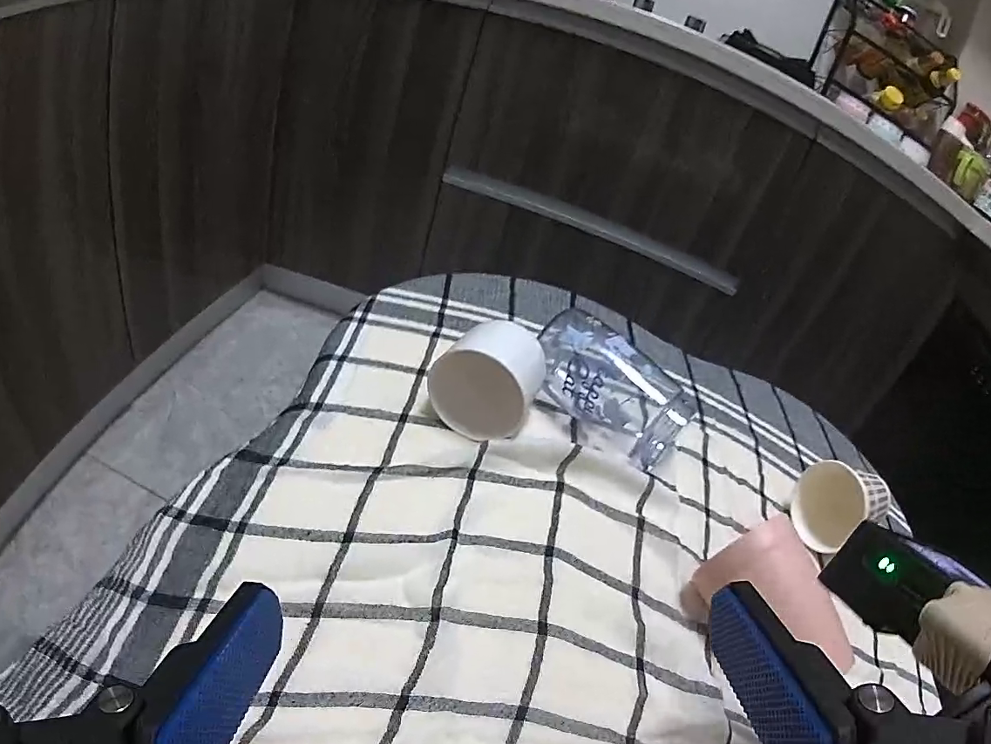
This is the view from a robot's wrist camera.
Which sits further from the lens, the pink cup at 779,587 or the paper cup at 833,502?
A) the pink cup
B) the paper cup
B)
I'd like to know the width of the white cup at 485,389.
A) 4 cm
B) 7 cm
B)
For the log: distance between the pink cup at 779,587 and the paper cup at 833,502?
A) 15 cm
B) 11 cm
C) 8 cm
A)
